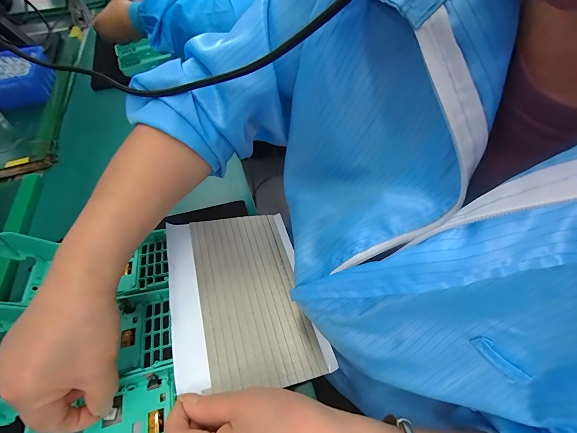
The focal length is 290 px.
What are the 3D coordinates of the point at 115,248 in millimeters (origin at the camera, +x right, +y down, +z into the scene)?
(-130, 24, 215)

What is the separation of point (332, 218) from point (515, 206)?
0.438 ft

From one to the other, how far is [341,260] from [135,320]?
22.0 cm

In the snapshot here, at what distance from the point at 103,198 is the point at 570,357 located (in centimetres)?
32.1

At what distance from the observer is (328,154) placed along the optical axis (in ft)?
0.861

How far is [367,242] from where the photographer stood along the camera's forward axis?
20.5cm

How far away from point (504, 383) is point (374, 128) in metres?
0.195

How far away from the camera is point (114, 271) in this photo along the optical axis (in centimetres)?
21.6

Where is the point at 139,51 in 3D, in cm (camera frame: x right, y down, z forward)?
(-34.5, -38.1, 66.2)

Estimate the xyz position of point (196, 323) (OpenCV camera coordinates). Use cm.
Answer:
(-8.7, 10.1, 27.0)

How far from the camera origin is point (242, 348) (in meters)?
0.264

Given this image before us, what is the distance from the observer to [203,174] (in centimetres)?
28.5

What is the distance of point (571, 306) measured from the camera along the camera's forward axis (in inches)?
5.98

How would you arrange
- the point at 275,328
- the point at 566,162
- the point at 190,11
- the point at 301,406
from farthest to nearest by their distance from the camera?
the point at 190,11, the point at 275,328, the point at 301,406, the point at 566,162

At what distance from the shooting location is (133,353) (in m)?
0.267

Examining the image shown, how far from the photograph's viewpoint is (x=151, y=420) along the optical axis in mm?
238

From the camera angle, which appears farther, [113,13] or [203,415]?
[113,13]

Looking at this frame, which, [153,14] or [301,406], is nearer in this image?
[301,406]

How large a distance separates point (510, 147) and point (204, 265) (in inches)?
11.15

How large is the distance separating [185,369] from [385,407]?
8.12 inches

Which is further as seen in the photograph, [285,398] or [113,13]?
[113,13]

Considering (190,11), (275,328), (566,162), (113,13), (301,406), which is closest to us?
(566,162)

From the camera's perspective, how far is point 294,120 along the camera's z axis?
0.265 meters
